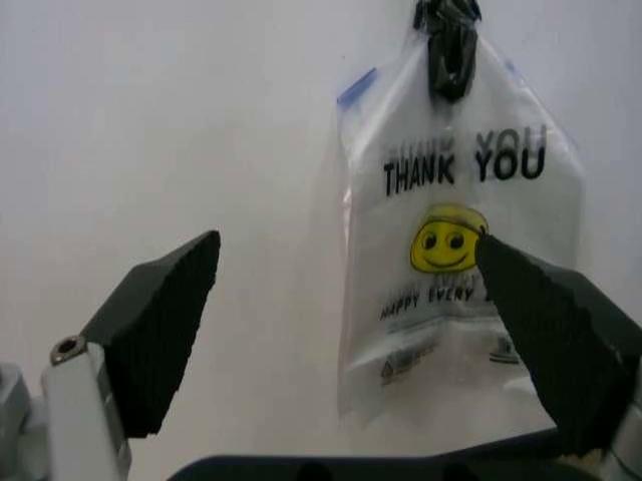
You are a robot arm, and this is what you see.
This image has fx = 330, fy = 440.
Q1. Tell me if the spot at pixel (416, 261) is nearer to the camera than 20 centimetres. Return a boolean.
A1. False

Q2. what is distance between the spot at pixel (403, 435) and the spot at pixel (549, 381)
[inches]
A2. 20.3

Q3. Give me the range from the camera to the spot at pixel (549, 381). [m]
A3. 0.090

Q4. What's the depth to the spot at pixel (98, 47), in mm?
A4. 369

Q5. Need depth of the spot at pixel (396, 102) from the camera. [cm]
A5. 38.2

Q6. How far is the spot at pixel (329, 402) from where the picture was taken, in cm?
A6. 51.5

